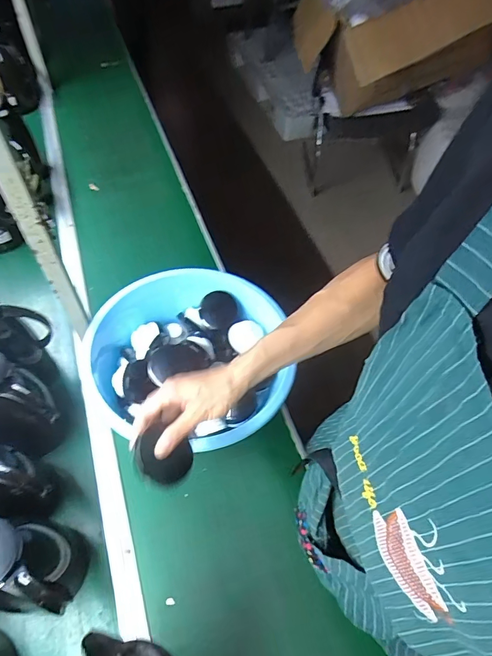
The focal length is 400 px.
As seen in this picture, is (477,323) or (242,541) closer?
(477,323)

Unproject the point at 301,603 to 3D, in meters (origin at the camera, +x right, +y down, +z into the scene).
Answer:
(0.083, 0.429, 0.591)

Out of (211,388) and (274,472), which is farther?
(274,472)

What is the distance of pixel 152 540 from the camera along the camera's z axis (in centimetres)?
62.0

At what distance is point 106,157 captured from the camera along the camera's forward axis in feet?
4.124

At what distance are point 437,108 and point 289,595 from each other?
7.647ft

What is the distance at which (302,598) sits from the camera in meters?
0.595

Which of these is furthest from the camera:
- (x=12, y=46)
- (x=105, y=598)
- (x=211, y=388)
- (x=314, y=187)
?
(x=314, y=187)

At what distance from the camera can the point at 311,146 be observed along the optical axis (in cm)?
253.1

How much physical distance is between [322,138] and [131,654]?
253.2cm

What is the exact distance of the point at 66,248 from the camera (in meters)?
1.109

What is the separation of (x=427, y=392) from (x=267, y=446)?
479mm

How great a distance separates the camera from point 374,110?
2130 millimetres

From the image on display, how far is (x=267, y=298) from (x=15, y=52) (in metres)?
1.294

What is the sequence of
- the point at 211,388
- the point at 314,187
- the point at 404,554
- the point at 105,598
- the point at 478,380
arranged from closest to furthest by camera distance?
the point at 478,380 < the point at 404,554 < the point at 211,388 < the point at 105,598 < the point at 314,187

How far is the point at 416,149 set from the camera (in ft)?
7.502

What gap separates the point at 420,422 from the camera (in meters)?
0.288

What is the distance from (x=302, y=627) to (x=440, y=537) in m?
0.428

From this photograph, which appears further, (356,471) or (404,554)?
(356,471)

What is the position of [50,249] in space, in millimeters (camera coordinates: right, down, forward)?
(-296, -116, 578)

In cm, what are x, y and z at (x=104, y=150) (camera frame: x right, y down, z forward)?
(-47.5, -57.7, 131.9)

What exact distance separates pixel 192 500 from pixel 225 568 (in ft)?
0.388

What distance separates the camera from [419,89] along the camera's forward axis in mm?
2106
